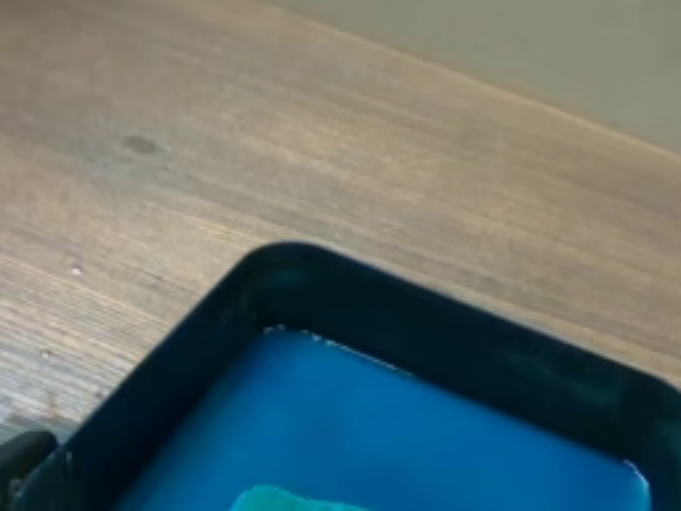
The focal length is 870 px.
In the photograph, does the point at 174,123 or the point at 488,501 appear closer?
the point at 488,501

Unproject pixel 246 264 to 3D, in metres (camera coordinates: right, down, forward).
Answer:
(-0.033, 0.003, 0.336)

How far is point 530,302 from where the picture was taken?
16.57 inches

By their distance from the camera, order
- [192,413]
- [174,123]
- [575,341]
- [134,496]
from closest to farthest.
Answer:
[134,496]
[192,413]
[575,341]
[174,123]

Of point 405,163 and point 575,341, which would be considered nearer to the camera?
point 575,341

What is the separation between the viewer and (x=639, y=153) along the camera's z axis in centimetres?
57.5

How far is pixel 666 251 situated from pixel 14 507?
1.453ft

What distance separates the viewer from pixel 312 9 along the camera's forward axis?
652 mm

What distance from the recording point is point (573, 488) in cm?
32.4

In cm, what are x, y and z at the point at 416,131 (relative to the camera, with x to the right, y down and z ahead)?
(4.9, -7.8, 54.3)

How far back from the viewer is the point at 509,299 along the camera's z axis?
42.0 centimetres

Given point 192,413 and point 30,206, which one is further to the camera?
point 30,206

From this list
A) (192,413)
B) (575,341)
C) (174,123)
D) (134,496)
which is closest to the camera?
(134,496)

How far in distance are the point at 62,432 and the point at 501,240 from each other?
0.771 ft

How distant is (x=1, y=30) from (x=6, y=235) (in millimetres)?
208

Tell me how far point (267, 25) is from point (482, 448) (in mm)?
394

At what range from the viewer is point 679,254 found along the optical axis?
1.567 ft

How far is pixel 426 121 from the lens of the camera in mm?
557

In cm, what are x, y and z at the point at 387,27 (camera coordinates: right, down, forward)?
(3.5, -16.8, 63.3)

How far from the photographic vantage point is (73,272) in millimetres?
386

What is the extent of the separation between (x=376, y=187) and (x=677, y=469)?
23.2cm

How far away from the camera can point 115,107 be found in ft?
1.651

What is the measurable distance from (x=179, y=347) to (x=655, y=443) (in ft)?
0.585
